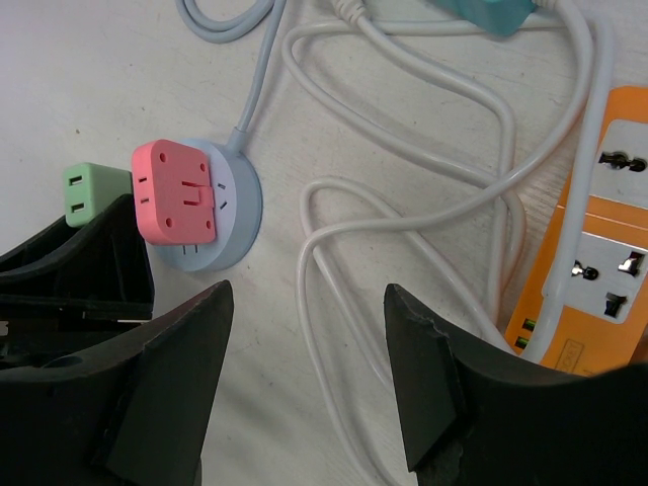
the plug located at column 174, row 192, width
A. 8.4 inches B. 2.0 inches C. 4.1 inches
B.
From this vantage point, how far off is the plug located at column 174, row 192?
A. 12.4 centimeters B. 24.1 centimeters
B.
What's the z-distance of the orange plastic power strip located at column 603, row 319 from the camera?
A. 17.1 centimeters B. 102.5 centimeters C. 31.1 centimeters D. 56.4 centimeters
A.
